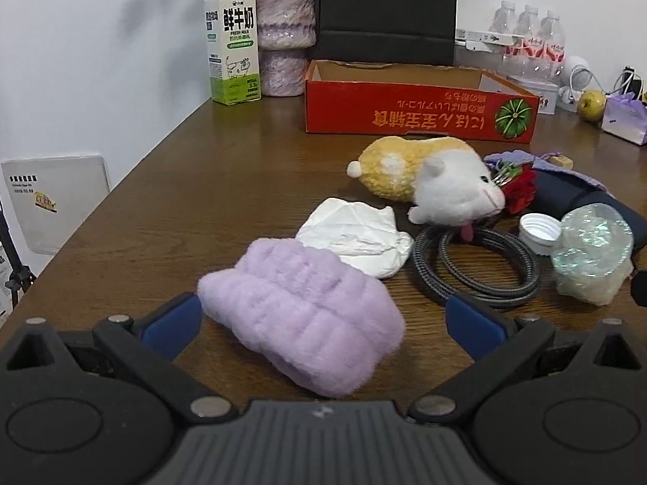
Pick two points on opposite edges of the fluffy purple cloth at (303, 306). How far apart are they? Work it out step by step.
Physical span ≈ 5.5 cm
Endpoints: (266, 358), (339, 258)
Span in pixels = √((339 − 266)² + (358 − 258)²) = 124 px
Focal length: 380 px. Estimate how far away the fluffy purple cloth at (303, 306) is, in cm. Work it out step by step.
Distance from the camera = focal length × physical span ÷ span in pixels = 380 × 5.5 ÷ 124 = 16.9 cm
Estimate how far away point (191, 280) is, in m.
0.238
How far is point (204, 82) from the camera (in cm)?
79.7
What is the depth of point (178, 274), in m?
0.244
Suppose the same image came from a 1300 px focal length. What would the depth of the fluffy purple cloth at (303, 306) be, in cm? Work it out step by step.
Distance from the camera = focal length × physical span ÷ span in pixels = 1300 × 5.5 ÷ 124 = 57.7 cm
